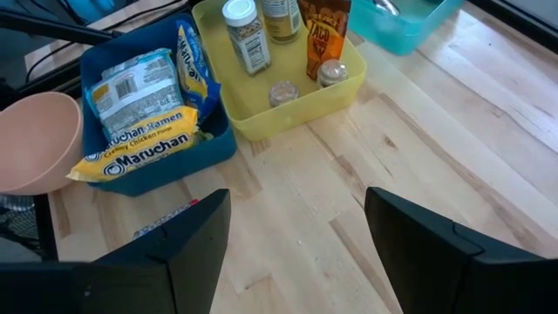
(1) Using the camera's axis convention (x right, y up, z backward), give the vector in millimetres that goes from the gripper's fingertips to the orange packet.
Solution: (54, 177, -253)
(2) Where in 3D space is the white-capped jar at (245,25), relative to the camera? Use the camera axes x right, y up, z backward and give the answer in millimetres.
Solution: (-42, 167, -368)
